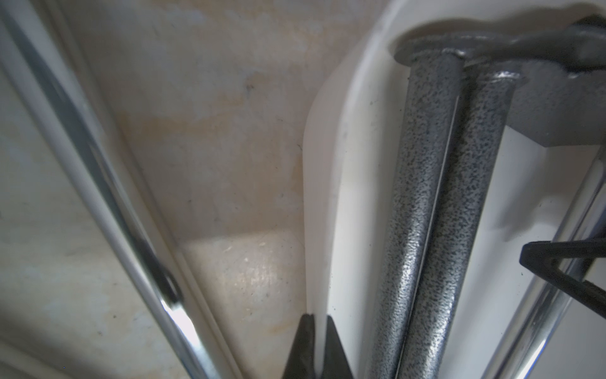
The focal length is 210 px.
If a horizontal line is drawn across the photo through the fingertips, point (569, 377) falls below it.
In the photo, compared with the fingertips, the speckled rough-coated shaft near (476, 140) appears higher.
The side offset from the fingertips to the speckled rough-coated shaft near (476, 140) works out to 75 millimeters to the right.
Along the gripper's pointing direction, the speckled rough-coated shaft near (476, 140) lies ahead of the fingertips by 31 millimeters.
